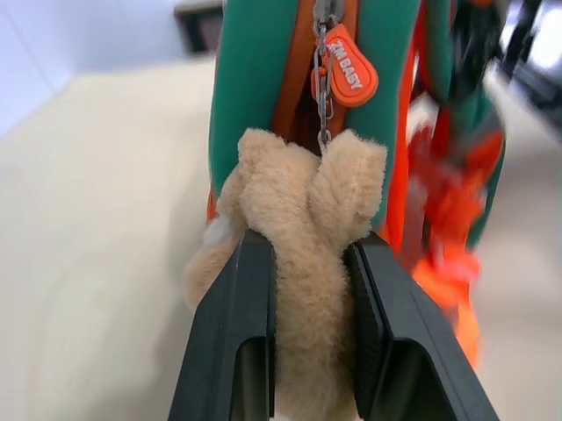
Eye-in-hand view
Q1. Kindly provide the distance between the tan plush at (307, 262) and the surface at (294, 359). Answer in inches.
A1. 0.8 inches

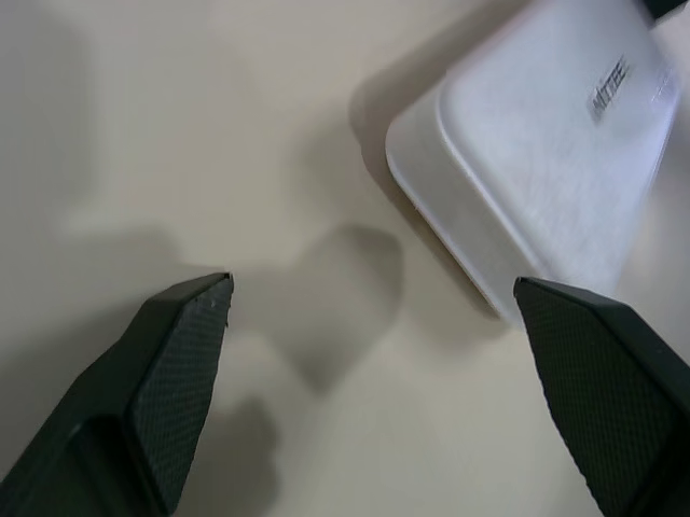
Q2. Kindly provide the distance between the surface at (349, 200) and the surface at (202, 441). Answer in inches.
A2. 2.8 inches

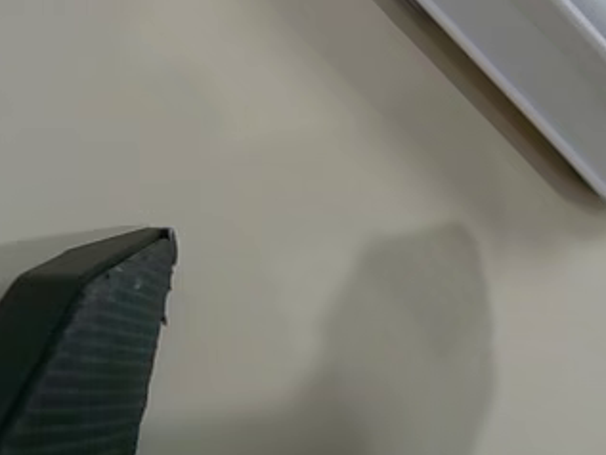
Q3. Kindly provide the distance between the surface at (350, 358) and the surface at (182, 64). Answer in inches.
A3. 2.0 inches

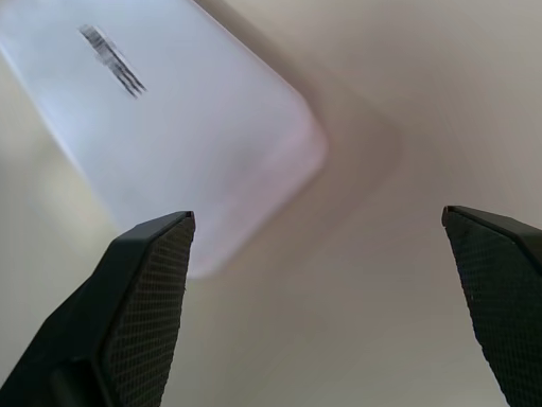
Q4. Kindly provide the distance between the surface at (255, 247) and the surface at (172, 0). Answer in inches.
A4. 4.6 inches

